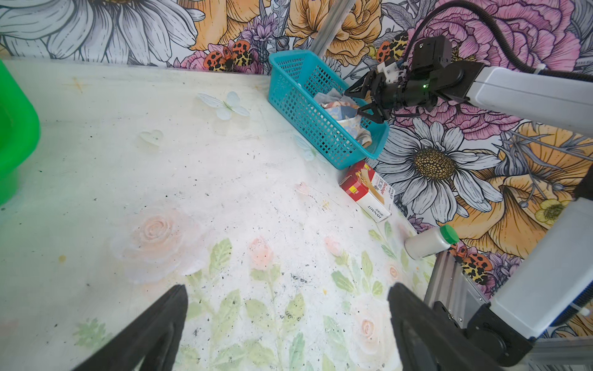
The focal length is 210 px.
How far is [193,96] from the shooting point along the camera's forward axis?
1.485ft

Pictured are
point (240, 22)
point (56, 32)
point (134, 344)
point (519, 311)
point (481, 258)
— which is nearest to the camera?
point (134, 344)

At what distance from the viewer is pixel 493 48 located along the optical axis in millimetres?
471

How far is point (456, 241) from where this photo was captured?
18.08 inches

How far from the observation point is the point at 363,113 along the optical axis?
60.4 centimetres

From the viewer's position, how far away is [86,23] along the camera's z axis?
13.96 inches

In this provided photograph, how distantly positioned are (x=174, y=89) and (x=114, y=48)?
0.120m

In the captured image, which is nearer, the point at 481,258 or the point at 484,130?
the point at 484,130

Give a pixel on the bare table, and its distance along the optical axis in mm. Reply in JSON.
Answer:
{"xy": [225, 192], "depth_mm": 364}

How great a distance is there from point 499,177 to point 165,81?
0.811m

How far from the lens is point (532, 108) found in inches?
12.48

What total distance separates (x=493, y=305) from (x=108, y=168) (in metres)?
0.611

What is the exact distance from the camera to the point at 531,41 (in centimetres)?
43.5

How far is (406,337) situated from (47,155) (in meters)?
0.410

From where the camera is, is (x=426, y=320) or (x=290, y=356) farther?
(x=290, y=356)

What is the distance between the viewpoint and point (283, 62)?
1.841 feet

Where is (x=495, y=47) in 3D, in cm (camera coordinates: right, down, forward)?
(46.7, -27.6, 47.0)

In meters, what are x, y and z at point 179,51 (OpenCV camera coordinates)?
(-0.251, -0.274, 0.480)
